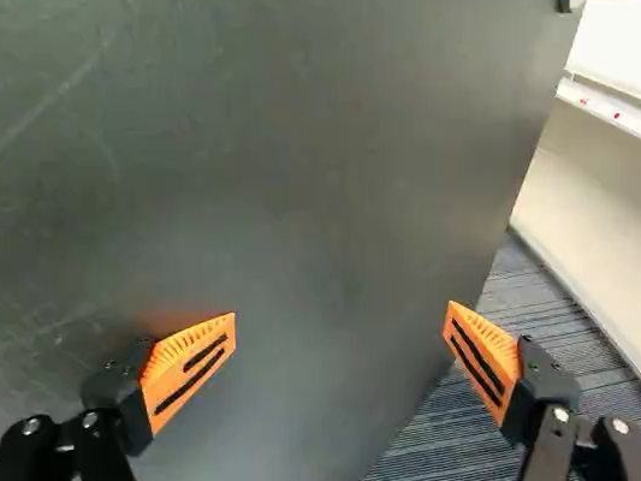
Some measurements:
estimated 3D distance, point (457, 432) to point (21, 463) - 101.3 centimetres
less depth (point (592, 23) vs point (612, 241)) - point (592, 23)
measured depth of point (460, 439) - 80.2 centimetres
point (503, 351) depth - 12.7 centimetres
point (457, 432) z distance from camera - 81.6 centimetres
sensor-to-point (21, 463) distance - 8.7 centimetres
point (522, 296) observed depth - 109.5 centimetres
